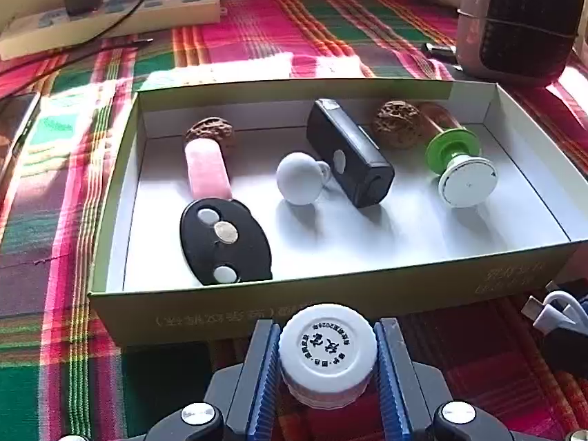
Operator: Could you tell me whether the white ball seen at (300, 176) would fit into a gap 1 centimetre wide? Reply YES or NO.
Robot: NO
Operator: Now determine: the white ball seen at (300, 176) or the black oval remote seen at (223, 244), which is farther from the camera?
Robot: The white ball sits farther back.
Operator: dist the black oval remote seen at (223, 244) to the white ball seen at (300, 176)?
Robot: I'd say 5.5 centimetres.
